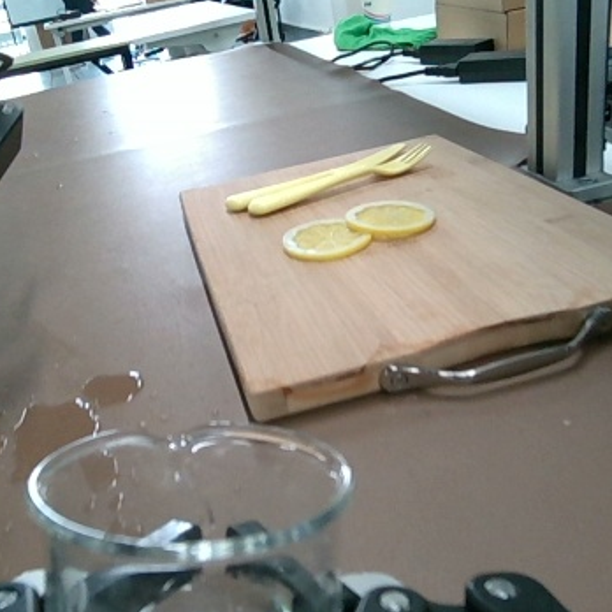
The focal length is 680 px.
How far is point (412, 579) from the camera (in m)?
0.223
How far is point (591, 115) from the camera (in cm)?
47.1
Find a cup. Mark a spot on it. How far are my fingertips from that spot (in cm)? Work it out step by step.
Where the fingertips would meet: at (221, 541), depth: about 16.4 cm
Cup: at (194, 597), depth: about 10.5 cm
Ahead = object depth - fingertip depth = 10.5 - 16.4 = -5.9 cm
Right of the fingertips: about 0.0 cm
Down from the fingertips: about -1.3 cm
Distance = sqrt(ahead^2 + right^2 + down^2) = sqrt((-5.9)^2 + 0.0^2 + (-1.3)^2) = 6.0 cm
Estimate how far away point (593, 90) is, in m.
0.464
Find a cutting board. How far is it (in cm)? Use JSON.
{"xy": [514, 262], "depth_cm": 36.8}
